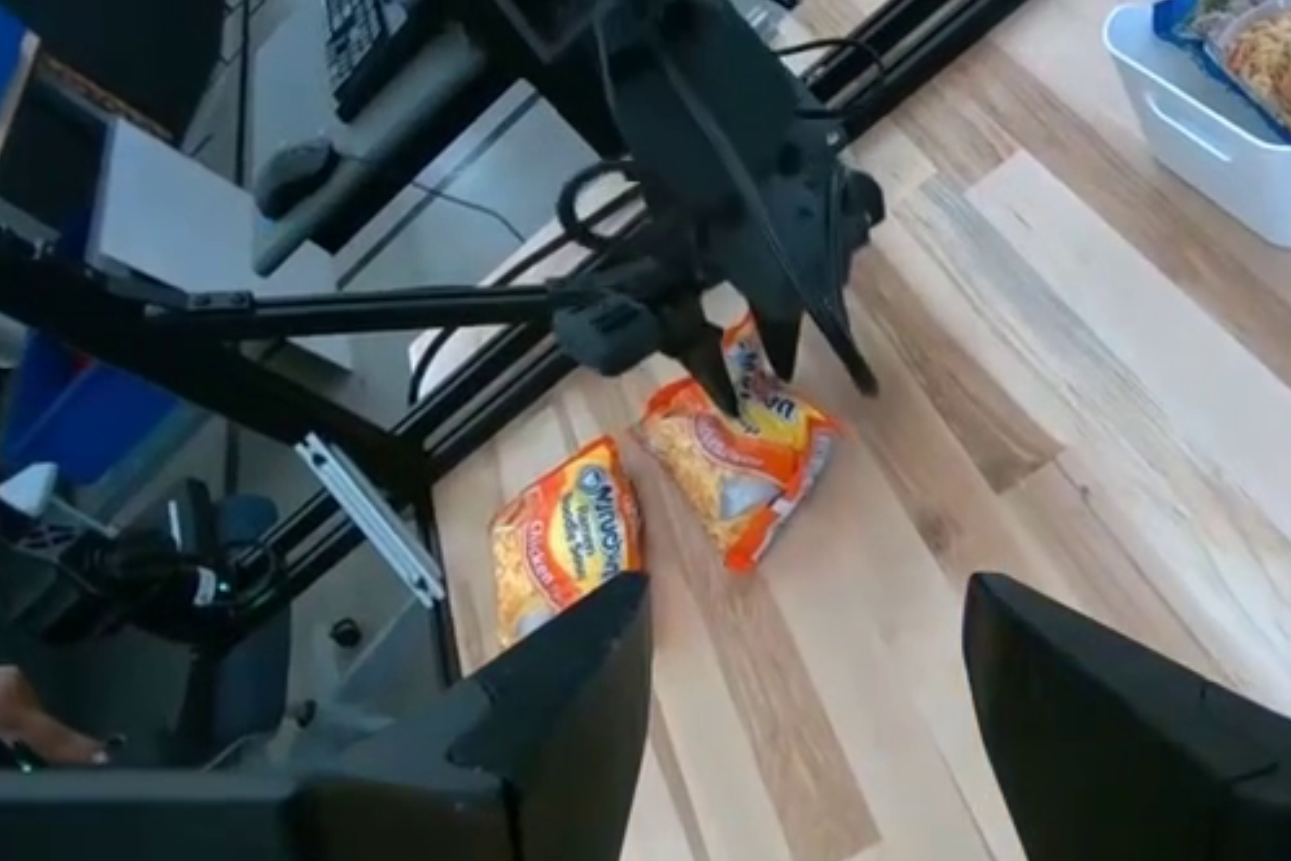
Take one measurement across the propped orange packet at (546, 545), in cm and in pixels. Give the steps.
Real span ≈ 10.3 cm
Opposite edges: (496, 575), (633, 494)
Span in the image = sqrt((633 - 496)^2 + (575 - 494)^2) = 159 px
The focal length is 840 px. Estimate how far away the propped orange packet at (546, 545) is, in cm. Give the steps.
Distance from the camera = focal length * real span / span in the image = 840 * 10.3 / 159 = 54.4 cm
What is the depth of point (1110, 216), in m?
0.451
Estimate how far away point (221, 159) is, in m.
3.358
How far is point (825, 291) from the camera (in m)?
0.369
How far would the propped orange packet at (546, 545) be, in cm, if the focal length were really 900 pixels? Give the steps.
Distance from the camera = focal length * real span / span in the image = 900 * 10.3 / 159 = 58.3 cm
